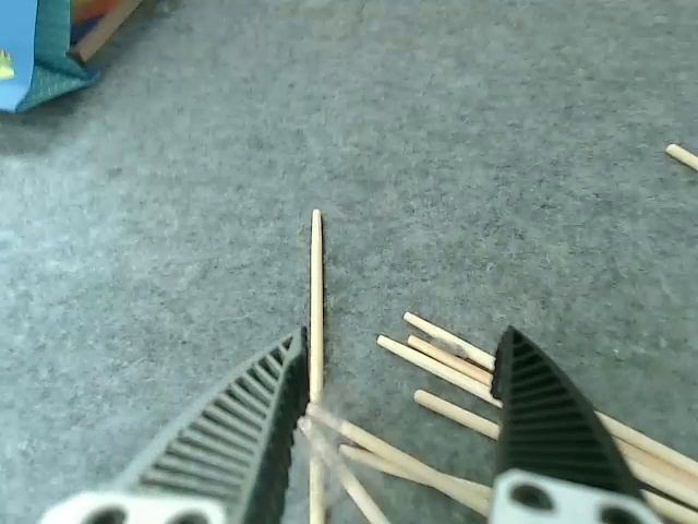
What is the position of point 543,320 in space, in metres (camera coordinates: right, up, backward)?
(0.089, -0.027, -0.224)

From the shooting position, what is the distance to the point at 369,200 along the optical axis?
278 millimetres

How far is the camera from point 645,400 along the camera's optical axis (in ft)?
0.655

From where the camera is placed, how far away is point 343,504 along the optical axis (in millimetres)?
187

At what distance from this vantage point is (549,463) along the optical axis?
0.084 m

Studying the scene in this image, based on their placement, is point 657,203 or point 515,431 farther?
point 657,203

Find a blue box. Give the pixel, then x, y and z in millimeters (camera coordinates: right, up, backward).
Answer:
(33, 56), at (-205, 134, -320)

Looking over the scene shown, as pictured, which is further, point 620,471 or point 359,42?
point 359,42

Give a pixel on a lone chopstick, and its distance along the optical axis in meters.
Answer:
(317, 284), 0.242 meters

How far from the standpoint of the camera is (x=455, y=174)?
28.3 cm

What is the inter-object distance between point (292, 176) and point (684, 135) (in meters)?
0.228

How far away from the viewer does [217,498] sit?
7.9 centimetres

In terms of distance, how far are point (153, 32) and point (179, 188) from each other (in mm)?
193

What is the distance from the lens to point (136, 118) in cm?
34.3

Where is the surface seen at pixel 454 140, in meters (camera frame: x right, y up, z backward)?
(0.065, 0.073, -0.300)

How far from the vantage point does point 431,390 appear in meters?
0.210

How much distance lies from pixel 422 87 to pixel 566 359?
8.00 inches

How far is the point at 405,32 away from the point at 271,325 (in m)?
0.259

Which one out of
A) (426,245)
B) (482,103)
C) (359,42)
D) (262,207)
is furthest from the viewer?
(359,42)
